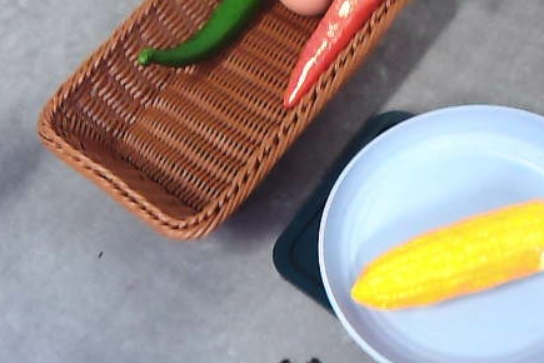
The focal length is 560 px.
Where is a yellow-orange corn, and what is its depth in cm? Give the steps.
Position in the image: (463, 255)
Endpoints: (451, 224), (471, 292)
Apparent size = sqrt((471 - 451)^2 + (292 - 224)^2) = 71 px
Physical size: about 4.4 cm
Depth = focal length * physical size / apparent size = 560 * 4.4 / 71 = 34.7 cm
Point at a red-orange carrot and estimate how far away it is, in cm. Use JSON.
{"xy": [345, 16], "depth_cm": 41.9}
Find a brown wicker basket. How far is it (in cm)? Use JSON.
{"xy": [158, 129], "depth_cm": 48.0}
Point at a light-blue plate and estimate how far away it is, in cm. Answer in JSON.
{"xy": [438, 160], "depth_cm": 41.3}
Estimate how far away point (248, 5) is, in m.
0.487
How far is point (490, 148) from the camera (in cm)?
40.6
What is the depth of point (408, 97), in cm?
45.4
